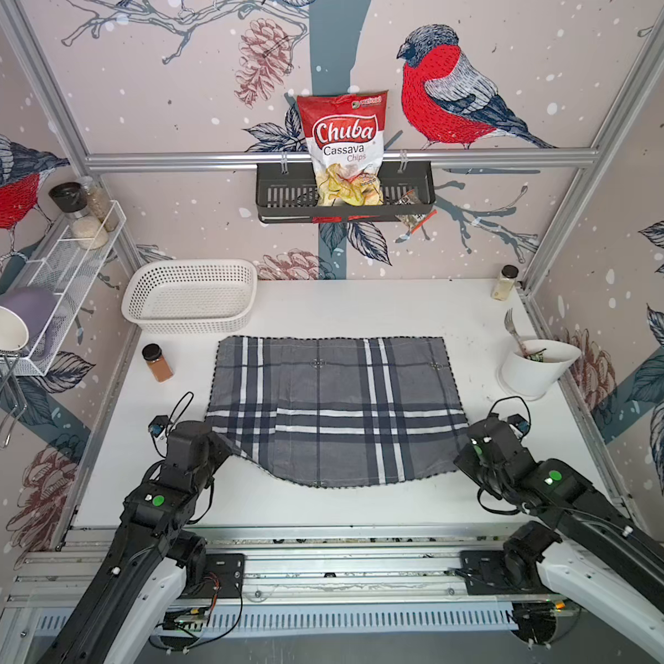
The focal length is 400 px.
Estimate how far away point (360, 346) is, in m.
1.09
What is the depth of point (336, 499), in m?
0.84
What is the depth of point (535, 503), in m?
0.55
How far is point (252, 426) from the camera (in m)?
0.94
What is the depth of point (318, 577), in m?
0.76
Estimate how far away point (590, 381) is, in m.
1.01
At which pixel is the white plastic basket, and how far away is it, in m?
(164, 296), 1.221 m
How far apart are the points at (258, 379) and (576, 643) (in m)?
0.79
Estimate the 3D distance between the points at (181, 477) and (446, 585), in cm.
52.0
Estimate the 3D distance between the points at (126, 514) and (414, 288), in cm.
94.2
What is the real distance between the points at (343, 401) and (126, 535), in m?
0.56
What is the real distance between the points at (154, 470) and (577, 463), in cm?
87.2
